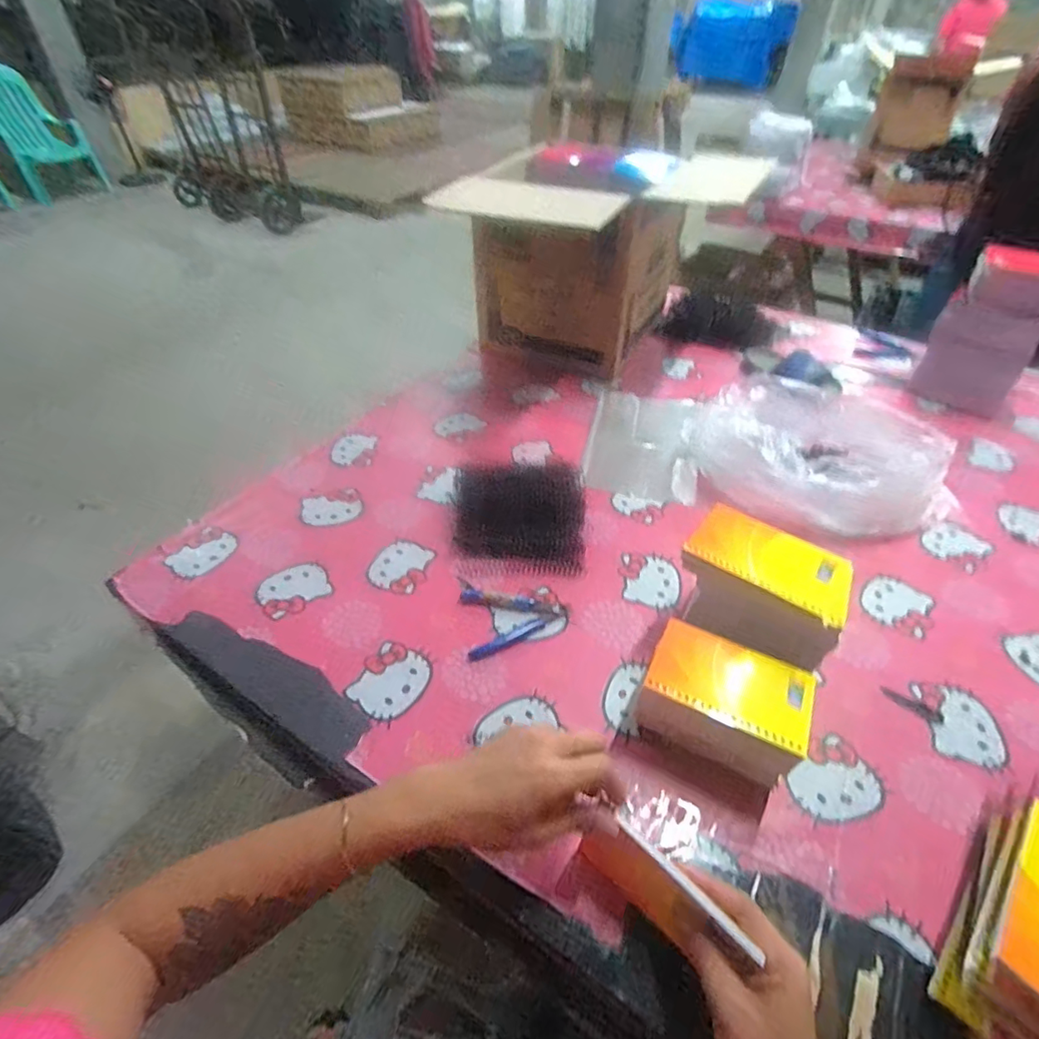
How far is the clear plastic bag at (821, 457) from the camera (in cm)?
74.3
